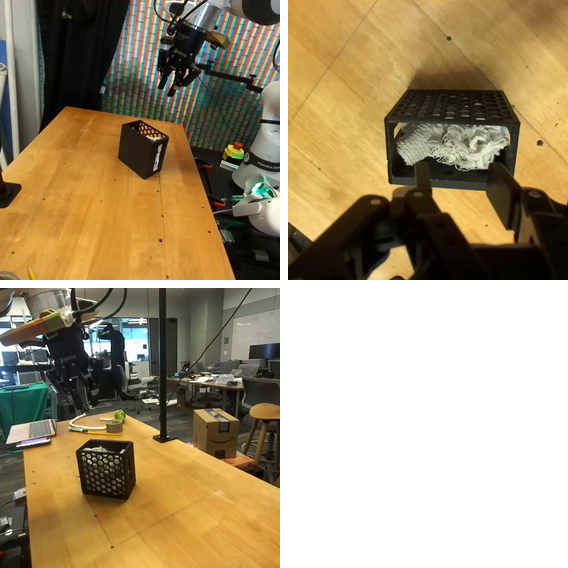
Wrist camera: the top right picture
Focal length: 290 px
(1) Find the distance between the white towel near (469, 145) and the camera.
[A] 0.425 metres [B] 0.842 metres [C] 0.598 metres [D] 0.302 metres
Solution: [D]
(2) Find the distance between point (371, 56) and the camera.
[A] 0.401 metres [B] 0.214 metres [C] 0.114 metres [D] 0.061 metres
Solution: [A]
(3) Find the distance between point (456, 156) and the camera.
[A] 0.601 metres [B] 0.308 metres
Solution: [B]
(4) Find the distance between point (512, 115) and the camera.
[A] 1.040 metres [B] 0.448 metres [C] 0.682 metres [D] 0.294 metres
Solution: [D]
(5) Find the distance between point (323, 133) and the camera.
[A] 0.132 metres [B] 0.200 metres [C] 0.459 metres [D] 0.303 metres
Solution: [C]
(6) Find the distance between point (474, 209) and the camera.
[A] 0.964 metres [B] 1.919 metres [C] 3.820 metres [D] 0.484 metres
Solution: [D]
